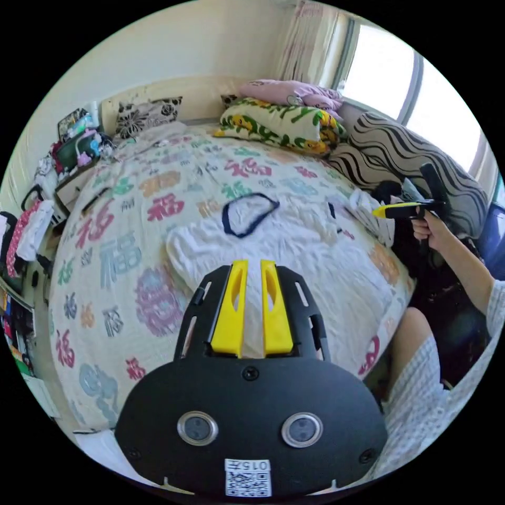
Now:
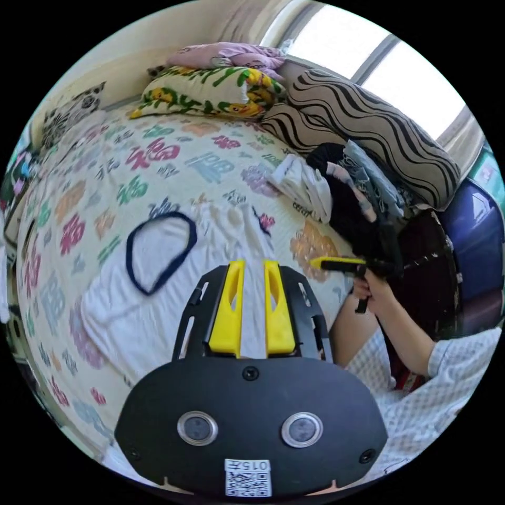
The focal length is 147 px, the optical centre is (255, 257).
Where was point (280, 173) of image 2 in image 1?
[353, 202]
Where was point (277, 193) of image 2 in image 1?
[352, 217]
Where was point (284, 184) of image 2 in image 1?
[358, 211]
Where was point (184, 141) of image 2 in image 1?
[272, 165]
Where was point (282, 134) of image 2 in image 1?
[347, 172]
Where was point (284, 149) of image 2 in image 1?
[349, 185]
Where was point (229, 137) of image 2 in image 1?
[306, 168]
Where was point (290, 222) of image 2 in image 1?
[364, 240]
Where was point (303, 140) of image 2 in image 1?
[365, 178]
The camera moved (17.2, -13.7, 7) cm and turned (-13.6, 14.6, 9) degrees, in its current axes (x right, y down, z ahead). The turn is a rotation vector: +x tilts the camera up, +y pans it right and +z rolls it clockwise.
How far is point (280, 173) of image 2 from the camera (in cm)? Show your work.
In image 1: (353, 202)
Lens distortion: too large to triangulate
Depth by eye: about 56.0 cm
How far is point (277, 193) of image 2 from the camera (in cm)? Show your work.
In image 1: (352, 217)
Lens distortion: too large to triangulate
Depth by eye: about 55.2 cm
